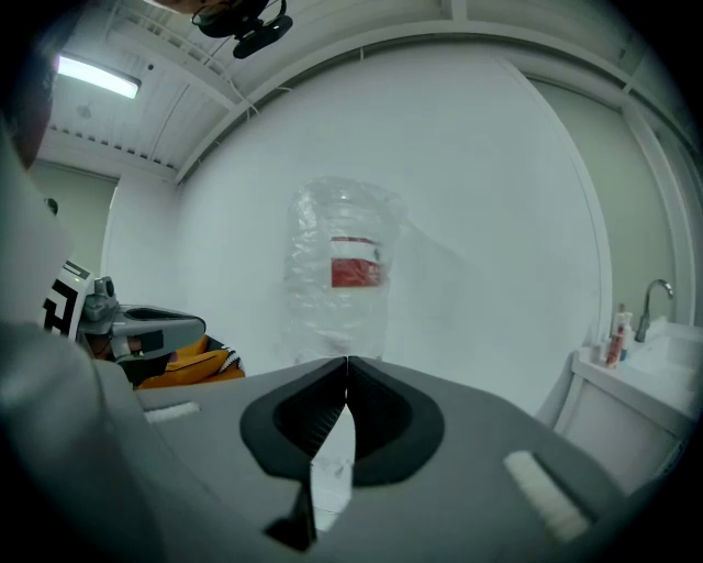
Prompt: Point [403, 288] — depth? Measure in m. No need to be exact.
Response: 0.46 meters

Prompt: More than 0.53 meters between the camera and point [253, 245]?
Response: yes

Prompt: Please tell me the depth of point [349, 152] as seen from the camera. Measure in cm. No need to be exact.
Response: 54 centimeters

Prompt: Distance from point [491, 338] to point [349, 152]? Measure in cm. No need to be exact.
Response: 79 centimeters

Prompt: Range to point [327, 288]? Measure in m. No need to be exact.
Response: 0.37 meters

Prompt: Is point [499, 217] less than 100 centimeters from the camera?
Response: yes

